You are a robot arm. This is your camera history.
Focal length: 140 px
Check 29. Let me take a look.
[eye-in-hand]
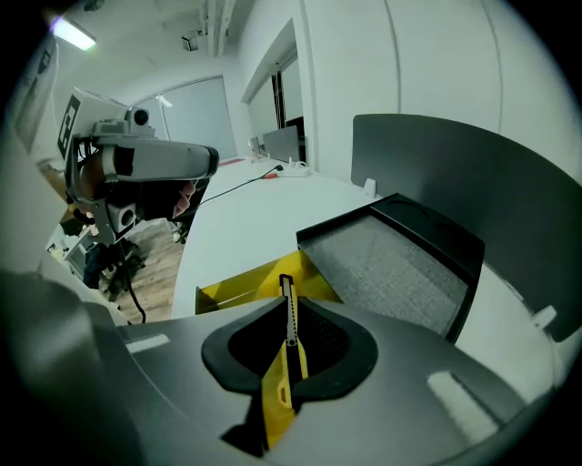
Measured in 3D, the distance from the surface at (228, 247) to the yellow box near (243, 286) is 13 centimetres.
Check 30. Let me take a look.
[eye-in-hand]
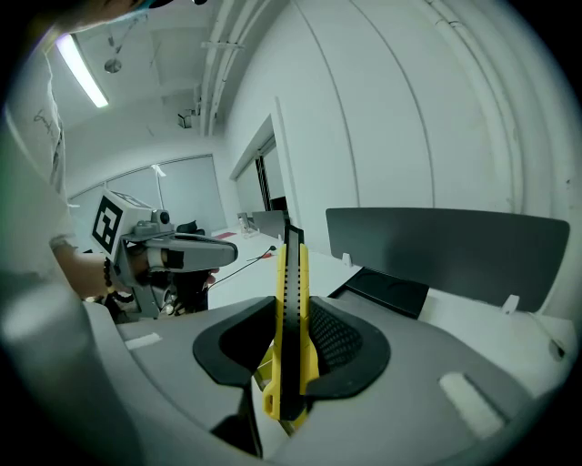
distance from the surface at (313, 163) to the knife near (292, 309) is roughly 78 centimetres
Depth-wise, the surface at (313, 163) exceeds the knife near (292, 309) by 63 centimetres.
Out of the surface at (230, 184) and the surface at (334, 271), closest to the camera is the surface at (334, 271).
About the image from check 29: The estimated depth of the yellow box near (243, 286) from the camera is 19 centimetres.
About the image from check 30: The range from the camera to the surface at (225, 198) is 272 centimetres.
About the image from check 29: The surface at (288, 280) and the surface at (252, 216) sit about 25 centimetres from each other.
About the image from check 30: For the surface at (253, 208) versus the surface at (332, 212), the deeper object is the surface at (253, 208).
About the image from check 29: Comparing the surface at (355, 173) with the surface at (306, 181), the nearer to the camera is the surface at (355, 173).
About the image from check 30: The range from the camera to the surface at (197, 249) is 13 centimetres.
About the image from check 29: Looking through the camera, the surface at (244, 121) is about 212 centimetres away.
